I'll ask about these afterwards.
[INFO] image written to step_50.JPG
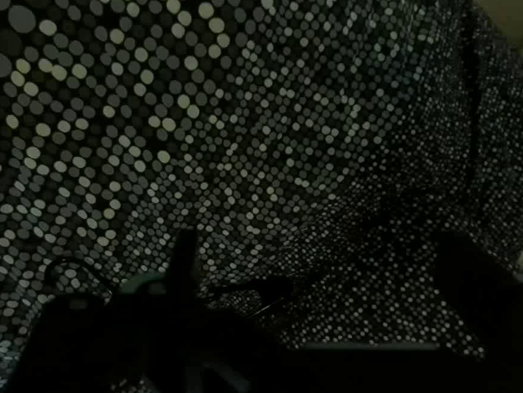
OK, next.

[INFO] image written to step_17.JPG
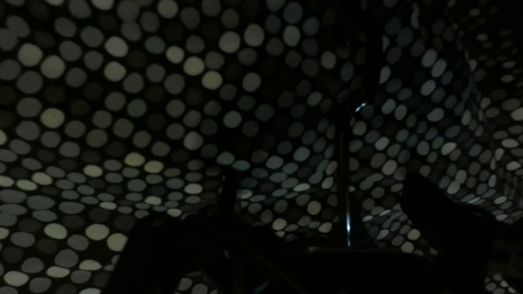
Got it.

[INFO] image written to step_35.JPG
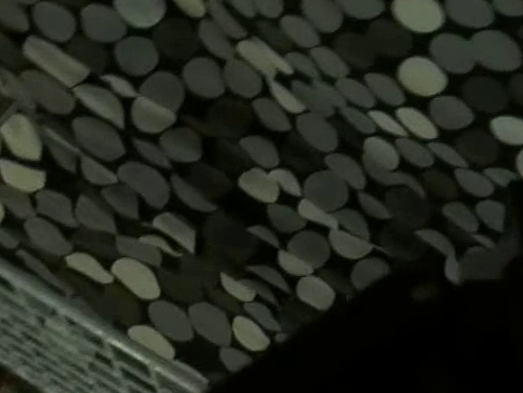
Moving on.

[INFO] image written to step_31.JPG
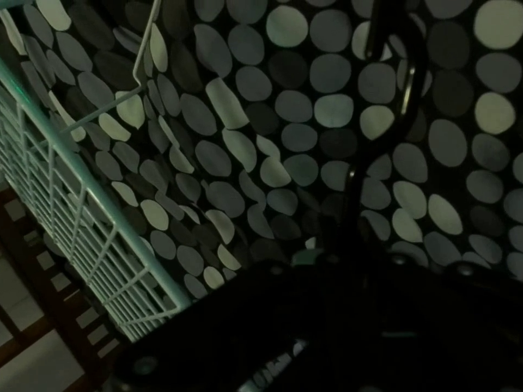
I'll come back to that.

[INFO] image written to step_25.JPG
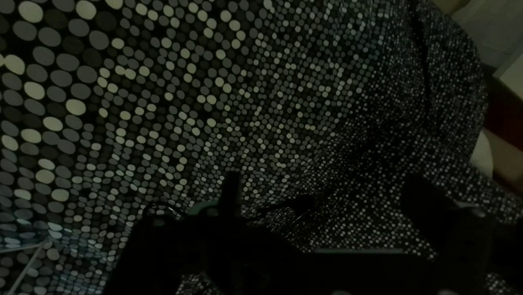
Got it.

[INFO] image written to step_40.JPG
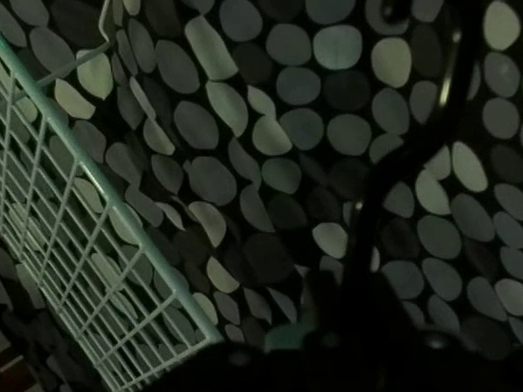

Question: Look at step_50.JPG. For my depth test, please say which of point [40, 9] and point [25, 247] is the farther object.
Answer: point [25, 247]

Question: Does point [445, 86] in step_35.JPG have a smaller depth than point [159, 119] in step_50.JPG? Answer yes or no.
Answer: yes

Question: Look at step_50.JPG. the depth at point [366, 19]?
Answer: about 42.0 cm

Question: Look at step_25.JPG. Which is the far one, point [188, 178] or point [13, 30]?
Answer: point [188, 178]

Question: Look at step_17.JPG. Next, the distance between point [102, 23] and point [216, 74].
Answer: about 4.9 cm

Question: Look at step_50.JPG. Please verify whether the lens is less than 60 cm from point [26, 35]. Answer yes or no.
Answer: yes

